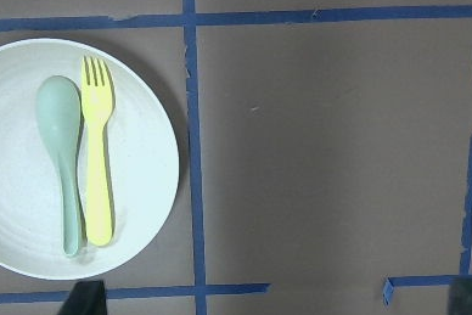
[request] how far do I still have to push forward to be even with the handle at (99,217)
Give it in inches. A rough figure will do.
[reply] 12 in
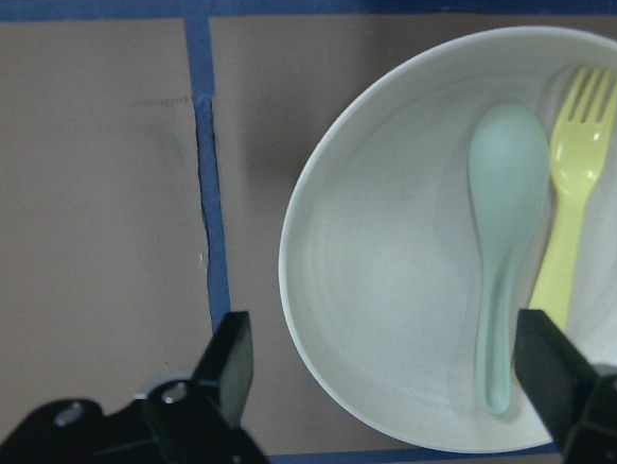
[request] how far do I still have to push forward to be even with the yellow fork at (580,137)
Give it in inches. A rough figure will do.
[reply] 3 in
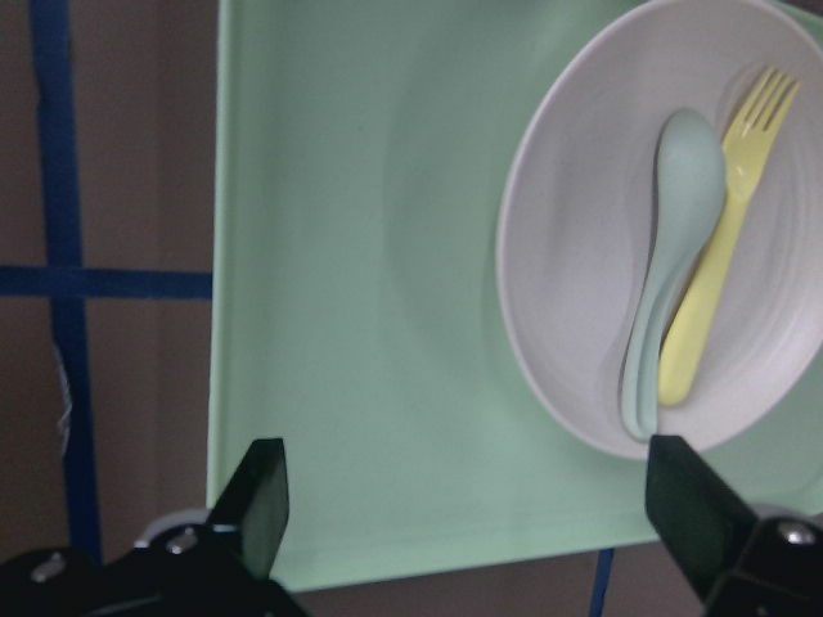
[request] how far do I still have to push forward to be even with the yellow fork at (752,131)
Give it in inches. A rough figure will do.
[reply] 5 in
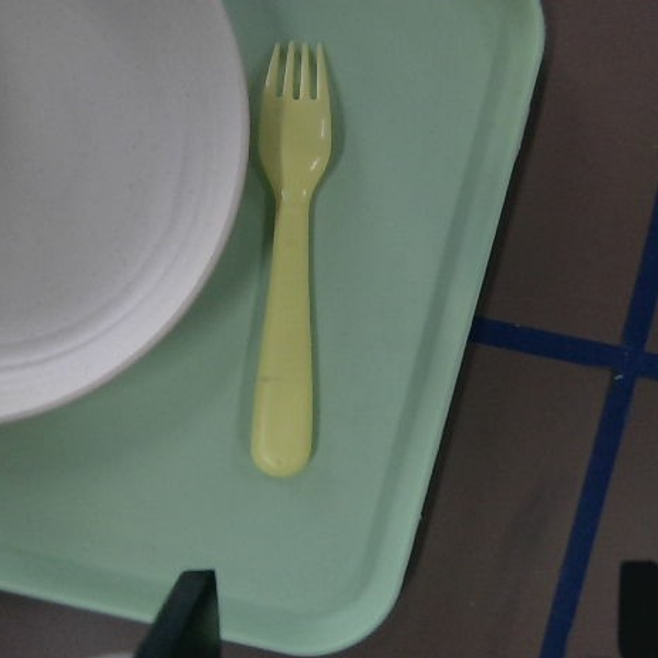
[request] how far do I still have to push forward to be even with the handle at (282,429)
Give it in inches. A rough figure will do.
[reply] 3 in
